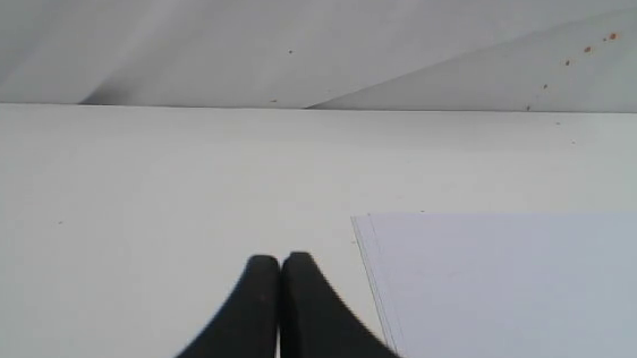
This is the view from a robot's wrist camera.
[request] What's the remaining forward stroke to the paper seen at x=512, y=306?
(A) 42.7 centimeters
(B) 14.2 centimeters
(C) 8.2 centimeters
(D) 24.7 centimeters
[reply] D
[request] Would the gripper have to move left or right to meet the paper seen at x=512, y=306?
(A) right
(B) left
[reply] A
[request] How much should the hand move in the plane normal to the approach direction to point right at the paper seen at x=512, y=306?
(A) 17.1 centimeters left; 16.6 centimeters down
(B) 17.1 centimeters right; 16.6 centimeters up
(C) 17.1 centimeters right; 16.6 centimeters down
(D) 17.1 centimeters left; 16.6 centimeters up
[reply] C
